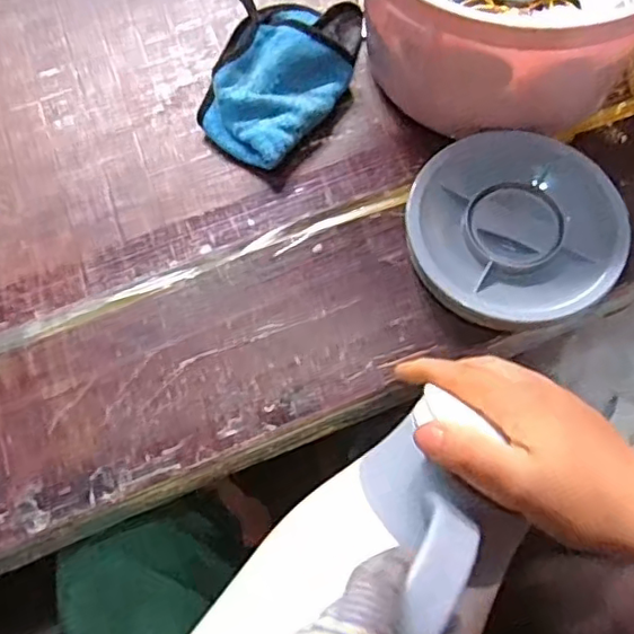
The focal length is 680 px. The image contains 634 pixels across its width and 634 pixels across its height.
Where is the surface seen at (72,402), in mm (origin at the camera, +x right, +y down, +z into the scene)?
(-153, 52, 441)

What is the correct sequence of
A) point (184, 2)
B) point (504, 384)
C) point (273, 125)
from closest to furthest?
point (504, 384) < point (273, 125) < point (184, 2)

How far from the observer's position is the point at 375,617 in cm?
28.1

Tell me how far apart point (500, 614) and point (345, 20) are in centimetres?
43.0

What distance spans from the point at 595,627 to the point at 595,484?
178 mm

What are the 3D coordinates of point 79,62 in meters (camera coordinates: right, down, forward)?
(-0.190, -0.205, 0.541)

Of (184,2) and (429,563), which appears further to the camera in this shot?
(184,2)

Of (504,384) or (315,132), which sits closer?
(504,384)

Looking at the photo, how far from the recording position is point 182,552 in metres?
0.514

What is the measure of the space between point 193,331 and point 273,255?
0.245 feet

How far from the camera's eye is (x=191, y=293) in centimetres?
46.2

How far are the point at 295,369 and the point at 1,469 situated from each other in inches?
7.30

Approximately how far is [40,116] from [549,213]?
383 millimetres

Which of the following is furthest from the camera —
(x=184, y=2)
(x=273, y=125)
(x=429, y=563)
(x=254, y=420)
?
(x=184, y=2)

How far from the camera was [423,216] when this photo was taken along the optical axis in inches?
17.21

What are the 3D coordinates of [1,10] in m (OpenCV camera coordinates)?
(-0.265, -0.258, 0.565)

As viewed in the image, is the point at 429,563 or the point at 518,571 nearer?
the point at 429,563

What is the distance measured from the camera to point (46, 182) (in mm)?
500

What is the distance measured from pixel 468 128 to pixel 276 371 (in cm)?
21.7

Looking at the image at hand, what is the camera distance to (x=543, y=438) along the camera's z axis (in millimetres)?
328

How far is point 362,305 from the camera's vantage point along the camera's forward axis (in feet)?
1.488

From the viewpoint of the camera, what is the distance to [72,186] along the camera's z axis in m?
0.498

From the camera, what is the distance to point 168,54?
54.4 cm
